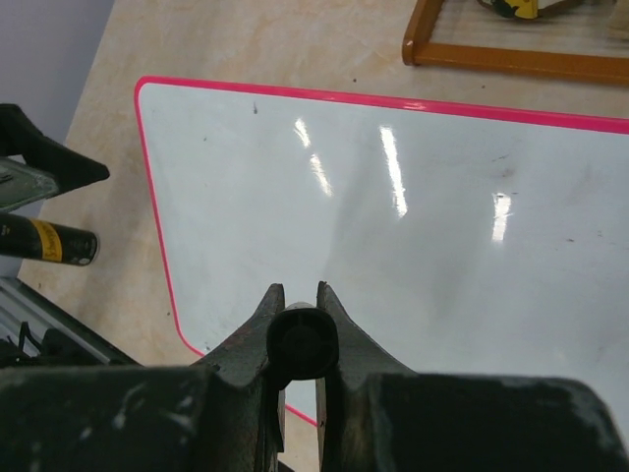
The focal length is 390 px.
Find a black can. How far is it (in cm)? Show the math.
Position in the image: (27, 238)
Edge pixels: (43, 259), (50, 223)
Apparent span = sqrt((50 - 43)^2 + (259 - 223)^2) = 37 px
Actual span: about 5.0 cm
Depth = focal length * actual span / apparent span = 390 * 5.0 / 37 = 52.7 cm
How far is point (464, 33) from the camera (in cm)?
39.3
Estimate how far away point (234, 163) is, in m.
0.296
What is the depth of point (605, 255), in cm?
17.8
